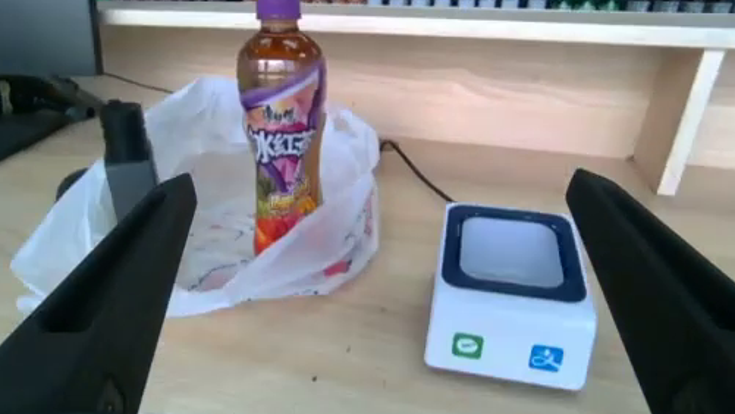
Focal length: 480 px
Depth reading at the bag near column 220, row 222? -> 18.5 inches
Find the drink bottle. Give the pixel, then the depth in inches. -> column 282, row 104, 12.6 inches
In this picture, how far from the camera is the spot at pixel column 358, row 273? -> 15.9 inches
